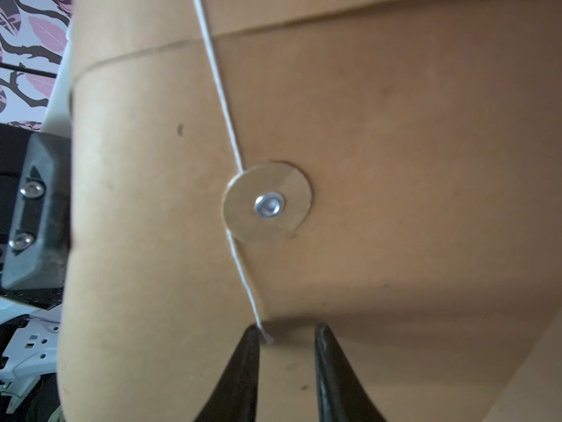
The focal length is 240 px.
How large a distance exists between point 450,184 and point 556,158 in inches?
1.31

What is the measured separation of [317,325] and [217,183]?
0.222 ft

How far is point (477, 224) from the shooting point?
0.256ft

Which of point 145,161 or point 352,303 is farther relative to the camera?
point 352,303

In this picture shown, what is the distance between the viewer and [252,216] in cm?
7.3

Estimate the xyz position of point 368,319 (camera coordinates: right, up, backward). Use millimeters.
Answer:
(34, -39, -93)

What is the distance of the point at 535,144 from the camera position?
0.07m

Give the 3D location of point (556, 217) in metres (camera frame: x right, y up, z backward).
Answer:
(0.093, -0.002, -0.078)

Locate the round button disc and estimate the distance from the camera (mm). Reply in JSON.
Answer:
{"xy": [266, 202], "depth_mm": 71}

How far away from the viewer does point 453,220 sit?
0.08m

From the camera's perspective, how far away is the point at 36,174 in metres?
0.11

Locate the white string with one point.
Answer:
(231, 132)

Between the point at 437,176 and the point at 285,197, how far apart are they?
0.05 meters

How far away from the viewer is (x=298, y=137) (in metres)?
0.06

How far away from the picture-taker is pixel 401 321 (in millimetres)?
94

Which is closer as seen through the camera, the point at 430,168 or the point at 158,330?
the point at 430,168

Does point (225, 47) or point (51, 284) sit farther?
point (51, 284)

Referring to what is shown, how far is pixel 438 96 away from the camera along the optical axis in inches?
2.40

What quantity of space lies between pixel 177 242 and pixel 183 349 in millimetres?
46
